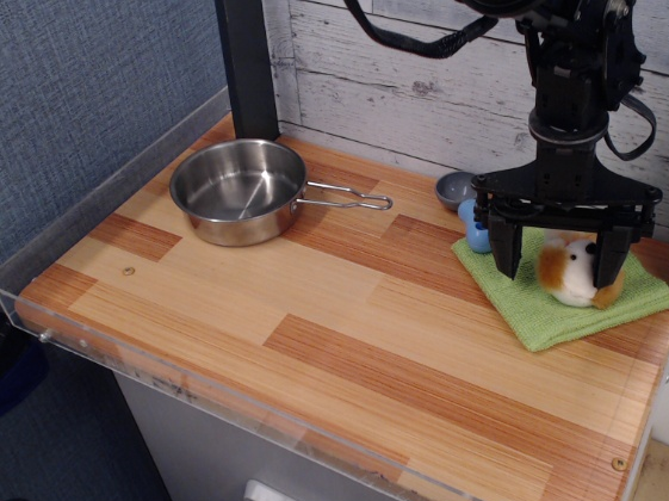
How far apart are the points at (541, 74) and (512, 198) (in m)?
0.094
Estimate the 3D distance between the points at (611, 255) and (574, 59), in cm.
11.9
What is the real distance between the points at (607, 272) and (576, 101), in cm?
11.7
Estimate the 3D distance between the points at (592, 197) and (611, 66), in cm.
8.5
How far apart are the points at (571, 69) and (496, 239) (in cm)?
11.6
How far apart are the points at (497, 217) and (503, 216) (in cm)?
0.3
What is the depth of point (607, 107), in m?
0.353
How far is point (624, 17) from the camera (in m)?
0.319
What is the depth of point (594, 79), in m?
0.340
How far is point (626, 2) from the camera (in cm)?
31.8
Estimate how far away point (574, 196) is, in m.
0.393
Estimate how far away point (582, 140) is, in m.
0.358
